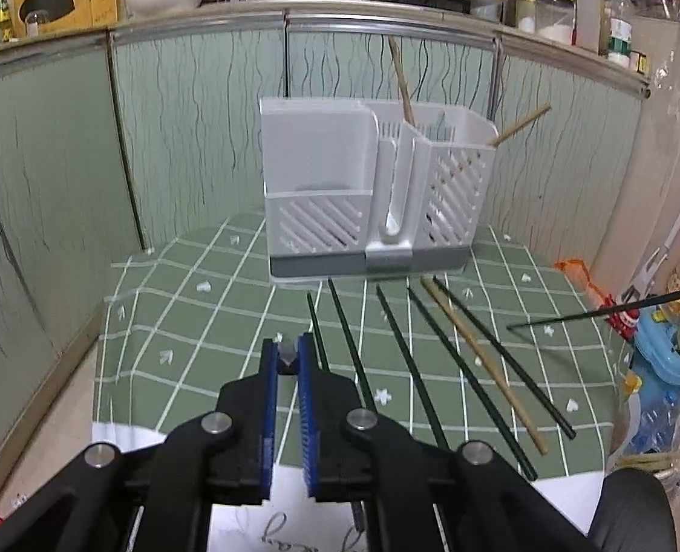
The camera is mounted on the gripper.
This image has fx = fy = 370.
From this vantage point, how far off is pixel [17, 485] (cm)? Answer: 46.9 cm.
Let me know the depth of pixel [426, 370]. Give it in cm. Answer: 32.3 cm.
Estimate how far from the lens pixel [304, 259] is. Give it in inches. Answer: 15.2 in.
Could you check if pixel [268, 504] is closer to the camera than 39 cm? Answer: Yes.
